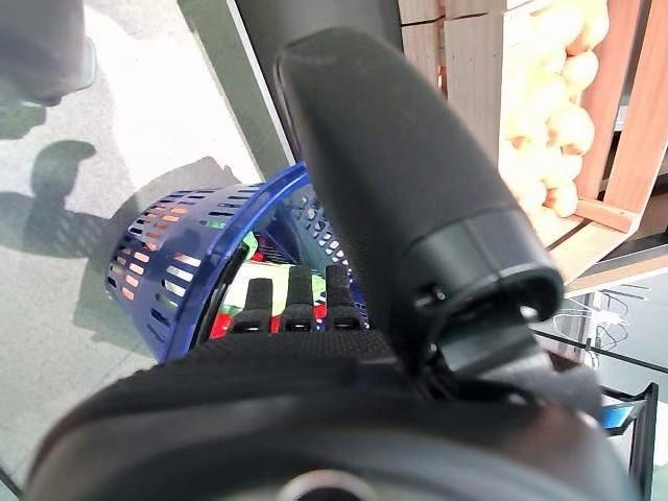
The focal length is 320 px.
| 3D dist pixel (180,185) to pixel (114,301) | 8.5 in |
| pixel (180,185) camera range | 20.6 in |
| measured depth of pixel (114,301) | 20.2 in |
